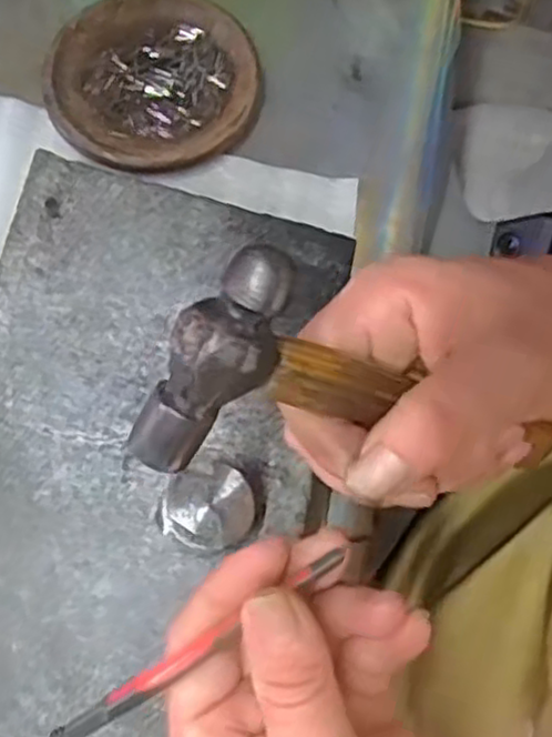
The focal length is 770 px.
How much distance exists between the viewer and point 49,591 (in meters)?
0.284

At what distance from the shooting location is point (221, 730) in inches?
8.52

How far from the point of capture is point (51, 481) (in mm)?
298

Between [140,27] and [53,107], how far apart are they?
7.6cm

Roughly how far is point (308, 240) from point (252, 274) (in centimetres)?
17.6

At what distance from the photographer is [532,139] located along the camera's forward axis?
1.115 meters

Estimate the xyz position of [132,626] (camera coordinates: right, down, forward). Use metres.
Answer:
(-0.056, 0.100, 0.286)

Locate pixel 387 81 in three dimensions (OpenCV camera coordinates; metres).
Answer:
(0.060, -0.162, 0.465)

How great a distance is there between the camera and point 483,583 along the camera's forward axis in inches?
15.31

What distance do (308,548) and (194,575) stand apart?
0.088 meters

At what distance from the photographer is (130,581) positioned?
0.953ft

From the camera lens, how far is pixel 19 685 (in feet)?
0.890

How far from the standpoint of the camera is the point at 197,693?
0.217 metres

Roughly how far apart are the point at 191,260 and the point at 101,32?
0.179m

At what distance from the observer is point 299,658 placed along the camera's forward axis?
0.683 feet

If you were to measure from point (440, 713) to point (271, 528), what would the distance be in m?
0.137

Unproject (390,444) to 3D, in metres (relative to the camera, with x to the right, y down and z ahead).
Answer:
(0.030, 0.022, 0.220)
